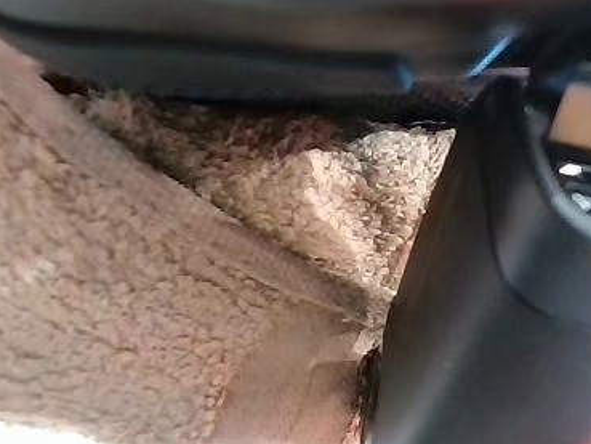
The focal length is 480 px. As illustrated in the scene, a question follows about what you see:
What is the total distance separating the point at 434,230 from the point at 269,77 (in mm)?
33

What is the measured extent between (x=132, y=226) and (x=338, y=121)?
3.6cm

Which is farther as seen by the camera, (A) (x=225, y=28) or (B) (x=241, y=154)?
(B) (x=241, y=154)

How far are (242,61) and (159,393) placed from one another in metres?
0.06

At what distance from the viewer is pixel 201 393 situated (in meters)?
0.09

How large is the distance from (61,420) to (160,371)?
1.8 centimetres

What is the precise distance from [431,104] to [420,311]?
0.109ft

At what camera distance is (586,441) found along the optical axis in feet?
0.23

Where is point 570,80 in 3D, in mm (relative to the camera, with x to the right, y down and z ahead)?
(30, -16, 52)

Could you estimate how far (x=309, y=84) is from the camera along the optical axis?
0.211ft

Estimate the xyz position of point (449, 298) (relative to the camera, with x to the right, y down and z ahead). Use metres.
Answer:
(0.022, 0.011, 0.068)

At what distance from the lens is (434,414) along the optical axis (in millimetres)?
75

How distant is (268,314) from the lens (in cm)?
8.3

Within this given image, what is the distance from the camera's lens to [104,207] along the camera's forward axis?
0.08m

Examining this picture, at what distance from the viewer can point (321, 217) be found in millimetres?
79

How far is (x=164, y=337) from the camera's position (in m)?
0.08

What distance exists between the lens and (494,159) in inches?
2.35

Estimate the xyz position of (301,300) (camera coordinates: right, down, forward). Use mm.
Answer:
(1, 14, 84)

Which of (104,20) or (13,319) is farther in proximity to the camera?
(13,319)
